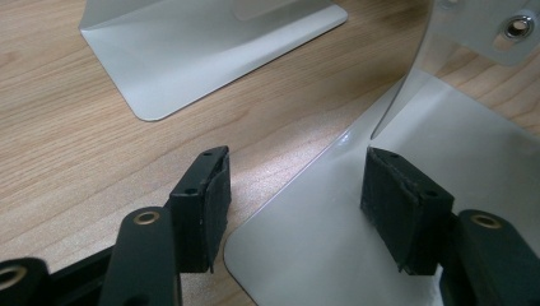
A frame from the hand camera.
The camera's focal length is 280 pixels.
Along the viewing direction, how far away is the spot at (350, 190)? Answer in mm. Roughly is fine. Just the number.
112

How far does the spot at (299, 171) sit from the spot at (246, 199)? Answer in mm. Roughly is fine. Just the number.
25

Say the depth of the spot at (358, 251). Answer in mm. Roughly is fine. Just the number.
100

please estimate depth for the spot at (127, 74)
Answer in mm. Roughly is fine. Just the number.
141

